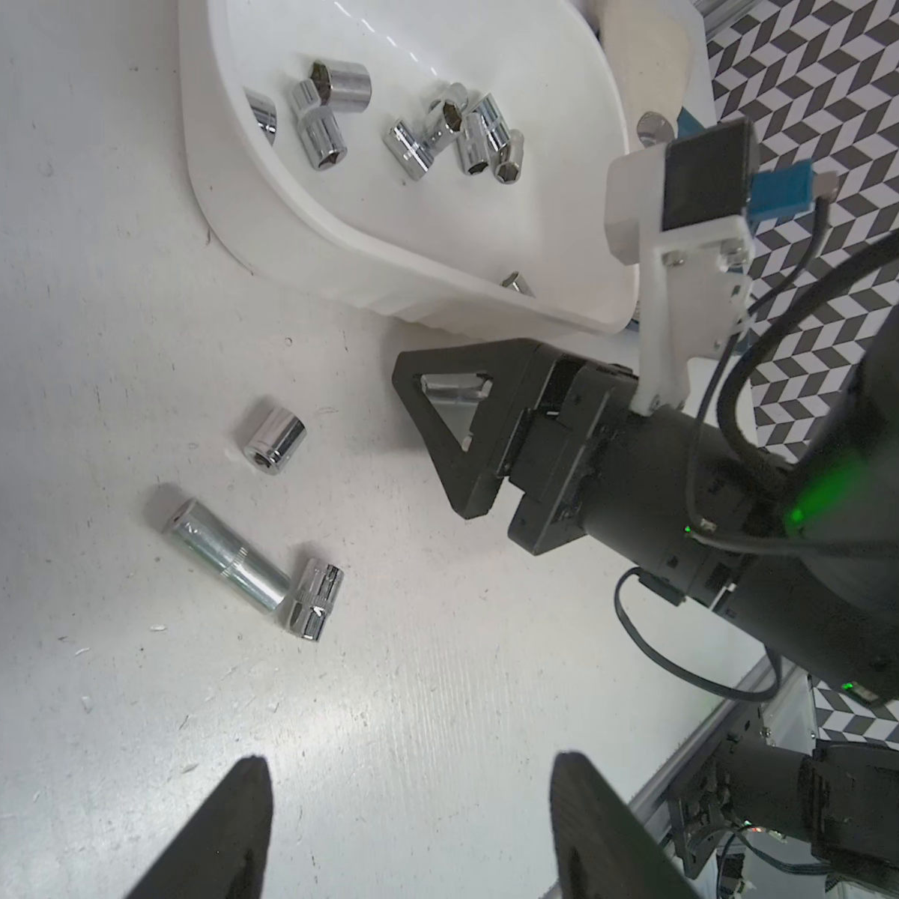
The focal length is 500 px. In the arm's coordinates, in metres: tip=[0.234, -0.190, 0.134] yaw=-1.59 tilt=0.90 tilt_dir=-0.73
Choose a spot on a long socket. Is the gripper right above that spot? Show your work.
Long socket: pixel (225, 565)
Spot straight below the gripper: (174, 664)
Error right in the image ≈ 0.014 m
Error up in the image ≈ 0.033 m
Image right, in the arm's axes = (cos(yaw), sin(yaw)) = (cos(-1.59), sin(-1.59)) = (-0.019, -1.000)
Image up, in the arm's axes = (-sin(yaw), cos(yaw)) = (1.000, -0.019)
Move = error right × image right + error up × image up = 0.014 × (-0.019, -1.000) + 0.033 × (1.000, -0.019) = (0.033, -0.015) m
New position = tip + move = (0.234, -0.190) + (0.033, -0.015) = (0.267, -0.205) m
Length of the move = √(0.033² + (-0.015)²) = 0.036 m
Lined up (within 0.02 m)? 0.036 ≥ 0.02, so no
